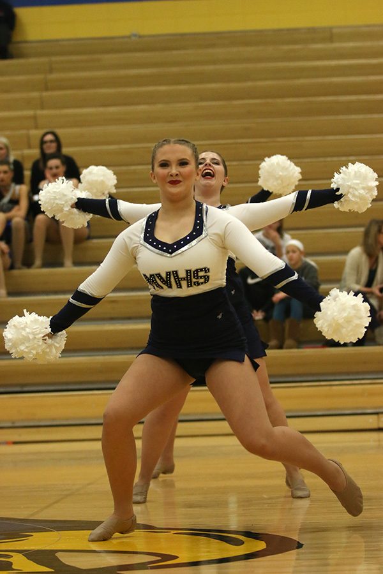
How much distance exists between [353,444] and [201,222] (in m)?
5.37

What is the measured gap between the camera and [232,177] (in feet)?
58.3

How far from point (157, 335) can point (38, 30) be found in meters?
17.0

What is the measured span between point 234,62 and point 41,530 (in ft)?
48.1

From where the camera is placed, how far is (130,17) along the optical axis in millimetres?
23453

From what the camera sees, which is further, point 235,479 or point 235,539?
point 235,479

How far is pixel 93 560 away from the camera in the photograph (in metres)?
6.28

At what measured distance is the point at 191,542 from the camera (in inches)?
271

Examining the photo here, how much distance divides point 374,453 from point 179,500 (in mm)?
2718

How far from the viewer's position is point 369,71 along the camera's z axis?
67.3 feet

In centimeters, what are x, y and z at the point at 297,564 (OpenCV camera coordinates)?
(37, 98, 607)

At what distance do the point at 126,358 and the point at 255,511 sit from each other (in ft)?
20.4

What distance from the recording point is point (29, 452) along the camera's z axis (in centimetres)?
1255

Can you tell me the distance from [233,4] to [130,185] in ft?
19.8

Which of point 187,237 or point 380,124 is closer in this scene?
point 187,237

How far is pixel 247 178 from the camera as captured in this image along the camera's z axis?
17.8m

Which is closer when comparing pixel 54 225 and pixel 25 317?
pixel 25 317

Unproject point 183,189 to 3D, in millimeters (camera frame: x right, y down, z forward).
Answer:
(-32, -396, 6922)

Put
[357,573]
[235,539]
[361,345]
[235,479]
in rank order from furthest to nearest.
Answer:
[361,345], [235,479], [235,539], [357,573]

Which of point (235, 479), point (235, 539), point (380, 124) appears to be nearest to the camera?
point (235, 539)

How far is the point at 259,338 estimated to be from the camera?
8930 millimetres

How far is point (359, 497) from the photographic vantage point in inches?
296

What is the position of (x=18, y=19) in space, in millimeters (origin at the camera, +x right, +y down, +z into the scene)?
(-2375, -3683, 23578)
